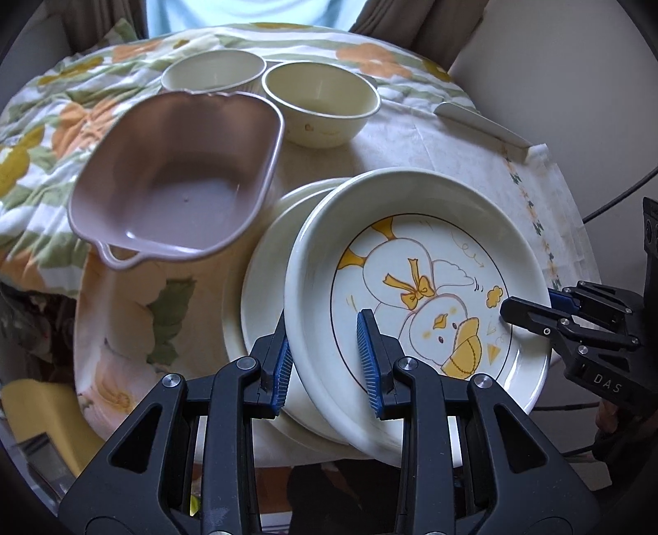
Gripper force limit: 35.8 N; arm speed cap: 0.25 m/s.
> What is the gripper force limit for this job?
The gripper force limit is 35.8 N.
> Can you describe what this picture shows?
Black gripper jaws with blue pads reach toward stacked plates on a cloth-covered surface, with a pink dish, two cream bowls and floral fabric nearby.
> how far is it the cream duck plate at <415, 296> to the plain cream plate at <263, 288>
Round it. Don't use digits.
Nine centimetres
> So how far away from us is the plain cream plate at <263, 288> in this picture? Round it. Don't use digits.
Fourteen centimetres
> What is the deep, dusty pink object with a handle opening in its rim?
It is a squarish dish or bowl.
